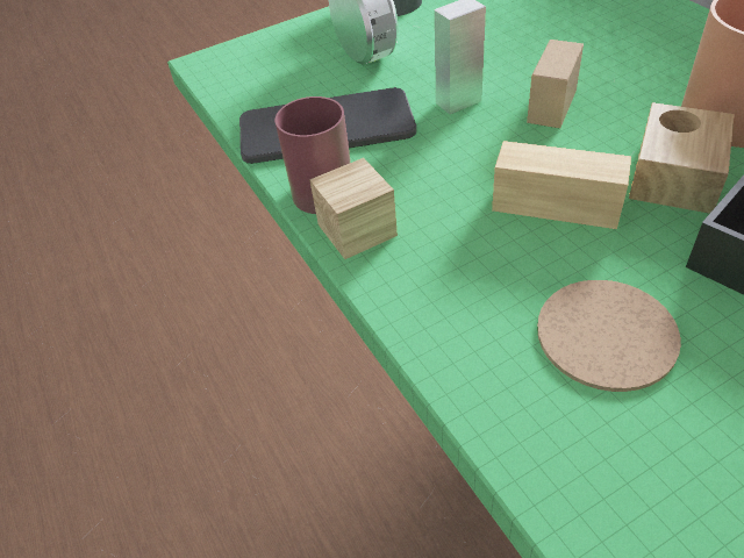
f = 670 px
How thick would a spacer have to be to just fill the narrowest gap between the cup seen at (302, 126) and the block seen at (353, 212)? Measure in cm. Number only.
0.7
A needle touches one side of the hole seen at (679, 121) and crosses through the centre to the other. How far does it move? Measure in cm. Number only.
3.0
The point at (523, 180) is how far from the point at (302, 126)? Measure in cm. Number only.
17.6
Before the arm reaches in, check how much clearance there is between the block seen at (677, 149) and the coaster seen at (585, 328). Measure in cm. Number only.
9.3
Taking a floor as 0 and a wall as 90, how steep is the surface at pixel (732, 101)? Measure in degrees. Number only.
90
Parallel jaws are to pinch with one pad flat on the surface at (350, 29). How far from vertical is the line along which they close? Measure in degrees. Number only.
90
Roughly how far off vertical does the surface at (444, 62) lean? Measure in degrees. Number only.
0
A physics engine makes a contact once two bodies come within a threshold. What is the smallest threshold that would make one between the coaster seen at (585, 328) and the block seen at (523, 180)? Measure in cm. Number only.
5.6
